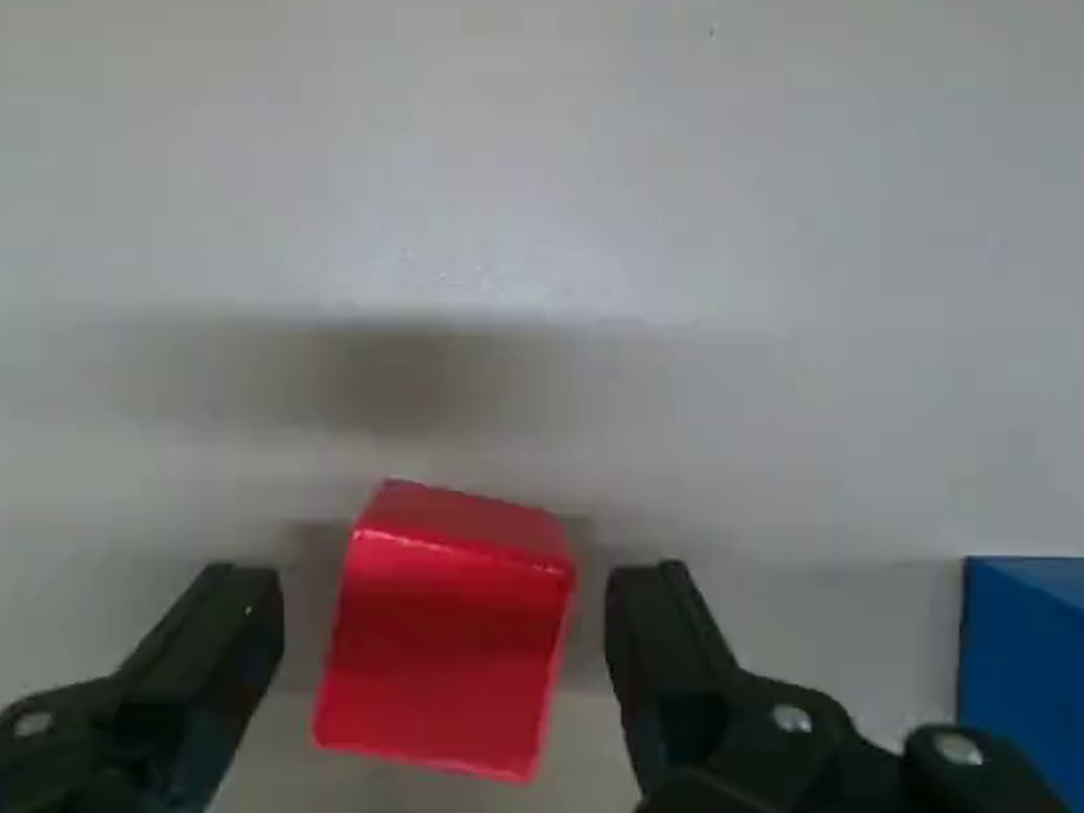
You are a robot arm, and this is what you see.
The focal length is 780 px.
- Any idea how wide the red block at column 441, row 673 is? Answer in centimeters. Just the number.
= 4.8
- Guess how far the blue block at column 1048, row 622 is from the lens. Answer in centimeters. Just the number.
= 18.9
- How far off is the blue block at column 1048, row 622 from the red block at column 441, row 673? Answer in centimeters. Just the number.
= 14.9
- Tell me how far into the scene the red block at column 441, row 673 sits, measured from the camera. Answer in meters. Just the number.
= 0.163
